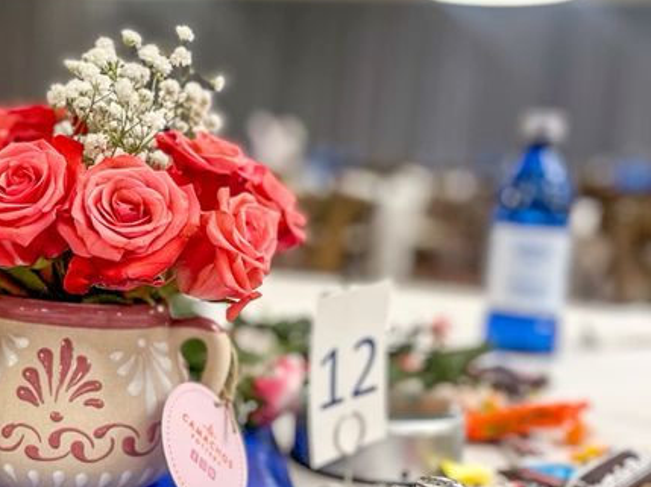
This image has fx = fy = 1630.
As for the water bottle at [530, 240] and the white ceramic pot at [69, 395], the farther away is the water bottle.
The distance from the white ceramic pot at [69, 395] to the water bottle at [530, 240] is 63.2 centimetres.
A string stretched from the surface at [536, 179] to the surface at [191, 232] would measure 64.6 centimetres.
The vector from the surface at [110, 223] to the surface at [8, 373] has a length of 8.3 centimetres.
